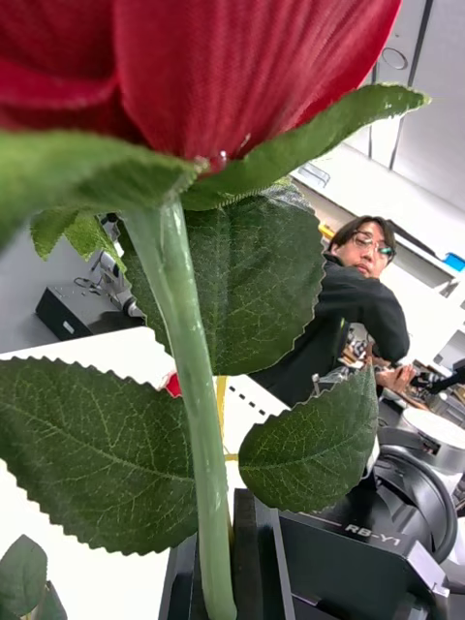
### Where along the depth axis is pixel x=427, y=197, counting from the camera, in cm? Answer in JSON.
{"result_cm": 530.1}

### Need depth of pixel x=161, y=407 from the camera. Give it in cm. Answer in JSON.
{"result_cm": 9.0}

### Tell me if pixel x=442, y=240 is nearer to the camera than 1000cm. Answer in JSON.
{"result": true}

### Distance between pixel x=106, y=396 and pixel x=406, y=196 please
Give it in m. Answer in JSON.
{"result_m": 6.119}

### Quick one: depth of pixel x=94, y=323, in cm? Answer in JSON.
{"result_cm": 212.7}

